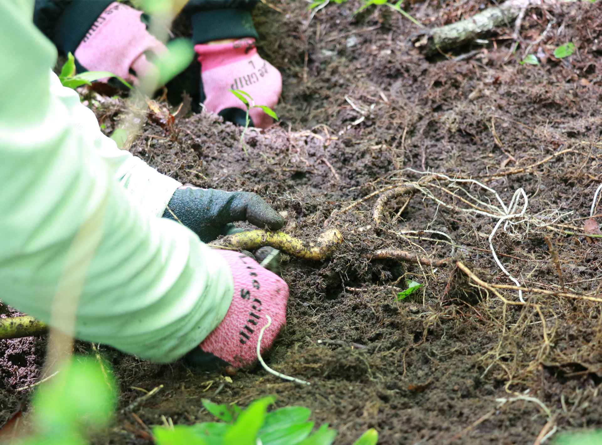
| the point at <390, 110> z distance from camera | 88.2 centimetres |
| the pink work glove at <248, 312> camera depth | 57.5 centimetres |
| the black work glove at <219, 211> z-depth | 66.8 centimetres |
